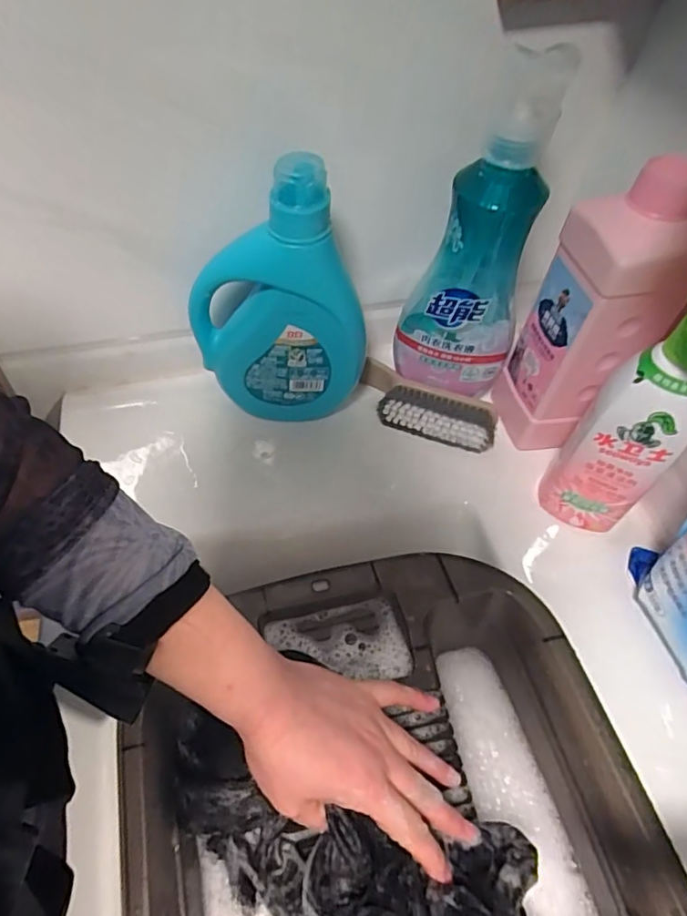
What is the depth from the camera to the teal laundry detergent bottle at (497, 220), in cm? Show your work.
Edge pixels: (556, 44), (439, 390)
True size across the view ≈ 28.7 cm
Apparent size = √((556 − 439)² + (390 − 44)²) = 365 px
Focal length ≈ 550 px
Depth = focal length × true size ÷ apparent size = 550 × 28.7 ÷ 365 = 43.2 cm
